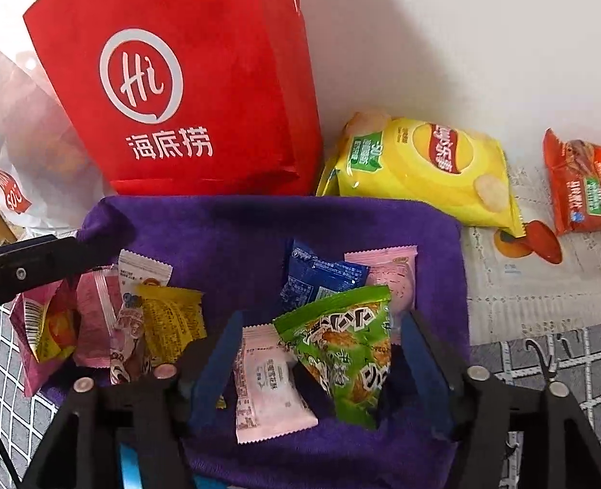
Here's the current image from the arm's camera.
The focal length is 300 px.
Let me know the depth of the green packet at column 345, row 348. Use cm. 15.0 centimeters
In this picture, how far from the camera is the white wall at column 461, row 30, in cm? 19.9 centimeters
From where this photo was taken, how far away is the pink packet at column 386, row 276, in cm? 19.9 centimeters
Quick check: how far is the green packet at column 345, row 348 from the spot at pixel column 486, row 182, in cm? 19.3 centimeters
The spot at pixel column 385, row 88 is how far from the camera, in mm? 268 millimeters
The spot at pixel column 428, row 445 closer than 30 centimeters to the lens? yes
